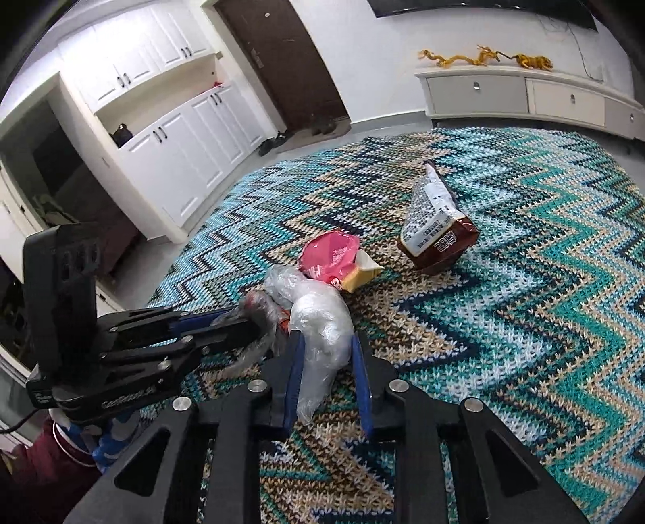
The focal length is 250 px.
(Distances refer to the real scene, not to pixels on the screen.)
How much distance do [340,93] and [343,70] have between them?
0.627 feet

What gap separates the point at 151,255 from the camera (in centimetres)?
204.0

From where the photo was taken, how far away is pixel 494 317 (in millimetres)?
106

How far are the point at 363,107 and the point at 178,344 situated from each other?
1888 millimetres

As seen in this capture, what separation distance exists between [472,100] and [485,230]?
4.574 ft

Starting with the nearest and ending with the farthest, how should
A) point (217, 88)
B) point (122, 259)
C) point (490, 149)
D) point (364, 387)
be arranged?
point (364, 387)
point (490, 149)
point (217, 88)
point (122, 259)

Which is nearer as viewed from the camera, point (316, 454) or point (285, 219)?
point (316, 454)

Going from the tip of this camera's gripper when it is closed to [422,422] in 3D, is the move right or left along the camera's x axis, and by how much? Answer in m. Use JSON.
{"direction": "right", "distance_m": 0.026}

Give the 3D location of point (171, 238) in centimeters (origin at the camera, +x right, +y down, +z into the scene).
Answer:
(-131.5, -30.9, 178.1)

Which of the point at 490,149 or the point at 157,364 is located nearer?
the point at 157,364

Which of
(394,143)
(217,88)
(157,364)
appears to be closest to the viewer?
(157,364)

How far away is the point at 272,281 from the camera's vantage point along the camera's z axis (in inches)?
6.22

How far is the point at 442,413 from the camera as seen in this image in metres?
0.065

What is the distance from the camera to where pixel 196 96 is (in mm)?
1584

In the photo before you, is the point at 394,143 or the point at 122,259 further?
the point at 122,259

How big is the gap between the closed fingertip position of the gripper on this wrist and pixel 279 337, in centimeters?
3.1

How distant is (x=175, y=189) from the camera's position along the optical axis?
1.626 m

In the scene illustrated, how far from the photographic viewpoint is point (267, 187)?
0.334 m

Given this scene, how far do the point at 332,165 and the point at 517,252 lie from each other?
9.57 inches

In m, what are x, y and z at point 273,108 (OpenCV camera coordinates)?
(-0.592, -1.819, 2.222)

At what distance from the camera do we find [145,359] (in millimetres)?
104

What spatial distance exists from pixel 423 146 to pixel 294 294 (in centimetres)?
22.5

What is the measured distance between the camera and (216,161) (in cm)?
192.1

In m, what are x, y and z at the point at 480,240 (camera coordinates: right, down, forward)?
(0.099, -0.023, 0.138)

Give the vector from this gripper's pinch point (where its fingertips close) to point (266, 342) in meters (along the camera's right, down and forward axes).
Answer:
(-0.040, 0.006, 0.021)

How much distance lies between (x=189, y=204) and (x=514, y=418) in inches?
85.63

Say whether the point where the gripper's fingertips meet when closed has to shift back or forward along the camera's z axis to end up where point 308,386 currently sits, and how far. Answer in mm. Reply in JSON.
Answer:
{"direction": "back", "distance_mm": 20}
